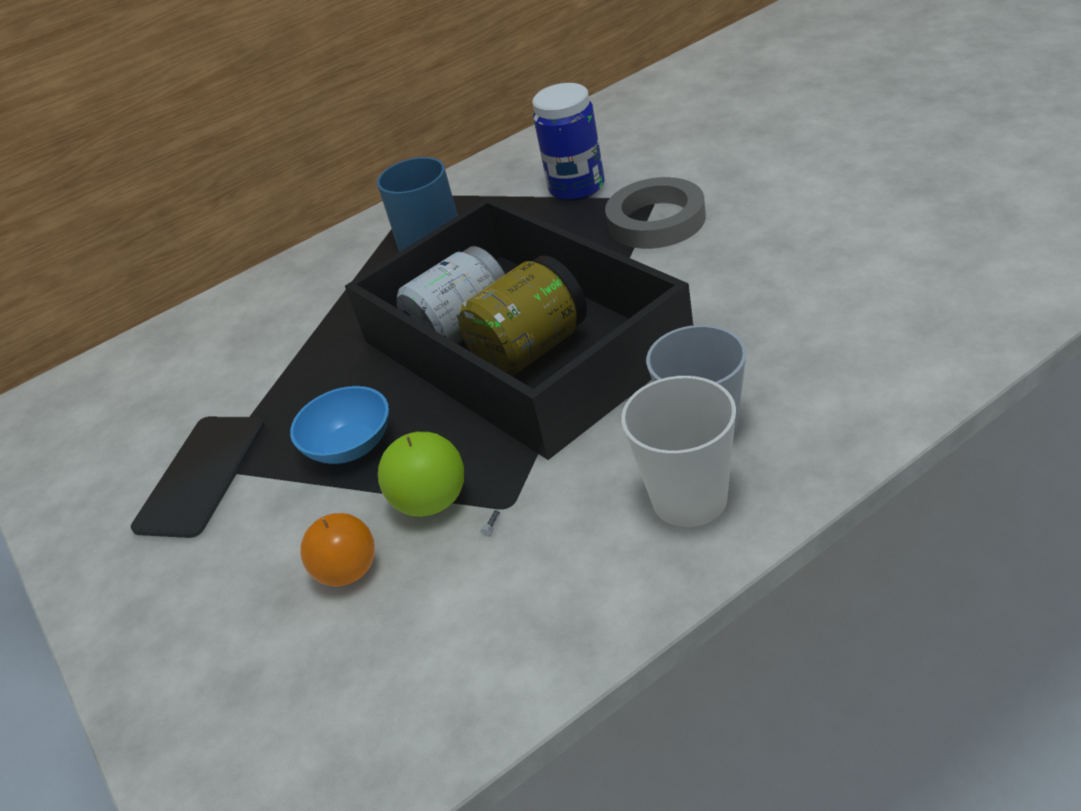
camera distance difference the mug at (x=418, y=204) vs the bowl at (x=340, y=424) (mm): 162
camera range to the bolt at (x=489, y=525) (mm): 889
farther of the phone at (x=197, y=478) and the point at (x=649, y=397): phone at (x=197, y=478)
